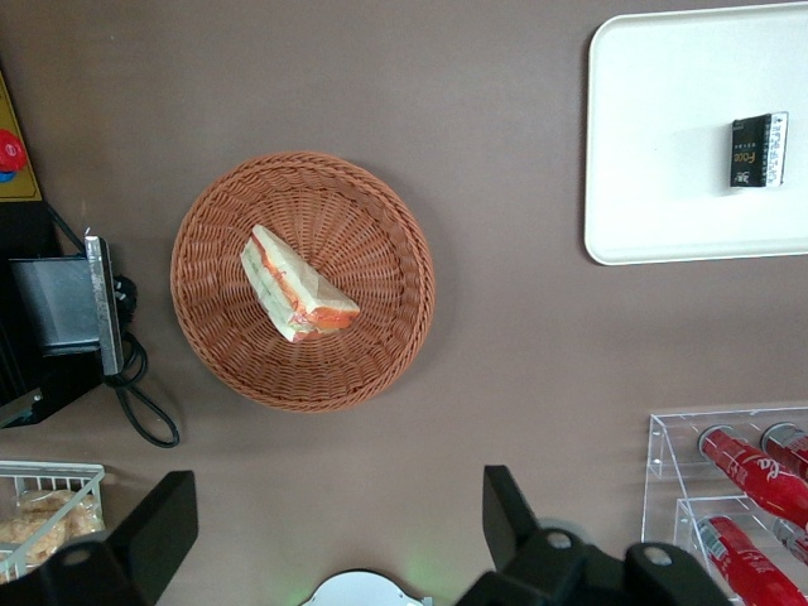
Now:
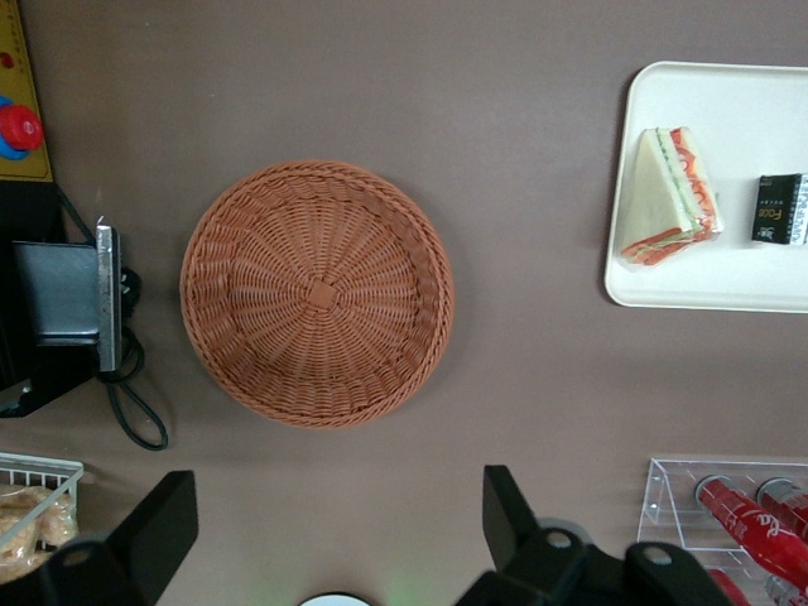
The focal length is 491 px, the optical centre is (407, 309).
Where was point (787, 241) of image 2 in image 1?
[763, 184]
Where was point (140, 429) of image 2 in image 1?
[152, 429]
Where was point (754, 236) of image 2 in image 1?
[732, 182]
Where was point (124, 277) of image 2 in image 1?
[119, 284]
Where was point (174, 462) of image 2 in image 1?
[188, 457]
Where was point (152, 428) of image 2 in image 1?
[162, 426]
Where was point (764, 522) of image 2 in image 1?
[764, 465]
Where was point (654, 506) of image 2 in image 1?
[657, 462]
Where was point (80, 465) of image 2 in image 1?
[100, 467]
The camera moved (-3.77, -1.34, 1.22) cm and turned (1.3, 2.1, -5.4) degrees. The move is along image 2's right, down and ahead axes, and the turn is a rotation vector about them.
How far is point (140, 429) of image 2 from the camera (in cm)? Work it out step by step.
Match in image 1: (152, 429)
Lens distortion: small
With the camera's turn undone = (152, 429) rotated by (-1.3, -2.1, 5.4) degrees = (116, 417)
Disparity in x = 116 - 140 = -24 px
Pixels from centre = 116 - 407 = -291 px
Depth = (focal length × move right - pixels from centre × move ahead) / disparity = (491 × (-3.77) - (-291) × 1.22) / (-24) = (-1851.07 - (-355.02)) / (-24) = -1496.05 / (-24) = 62.3 cm
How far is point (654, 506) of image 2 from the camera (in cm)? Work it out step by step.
Match in image 1: (657, 462)
Lens distortion: small
With the camera's turn undone = (657, 462) rotated by (-1.3, -2.1, 5.4) degrees = (621, 493)
Disparity in x = 621 - 654 = -33 px
Pixels from centre = 621 - 407 = 214 px
Depth = (focal length × move right - pixels from centre × move ahead) / disparity = (491 × (-3.77) - 214 × 1.22) / (-33) = (-1851.07 - 261.08) / (-33) = -2112.15 / (-33) = 64.0 cm
